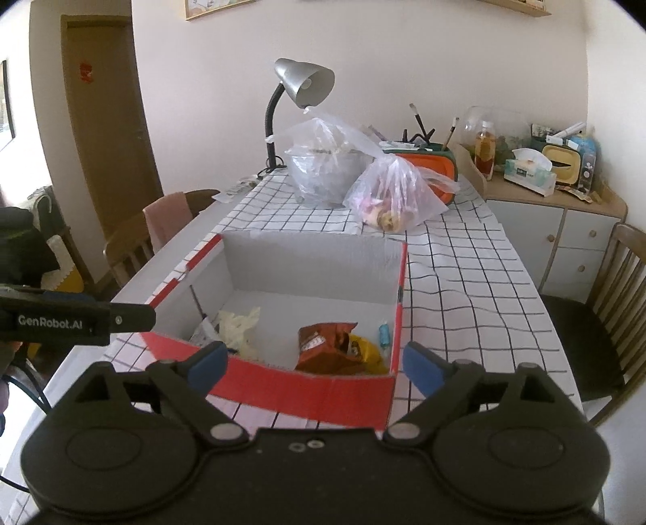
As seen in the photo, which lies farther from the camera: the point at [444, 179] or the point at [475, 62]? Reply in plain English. That would be the point at [475, 62].
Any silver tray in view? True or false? False
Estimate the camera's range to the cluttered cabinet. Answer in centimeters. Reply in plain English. 63.5 cm.
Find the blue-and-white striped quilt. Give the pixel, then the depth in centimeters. There isn't a blue-and-white striped quilt in this view.
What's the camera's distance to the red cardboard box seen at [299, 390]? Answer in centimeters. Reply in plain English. It's 23.8 cm away.
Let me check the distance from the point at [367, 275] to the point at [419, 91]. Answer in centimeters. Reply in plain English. roughly 77.1 cm
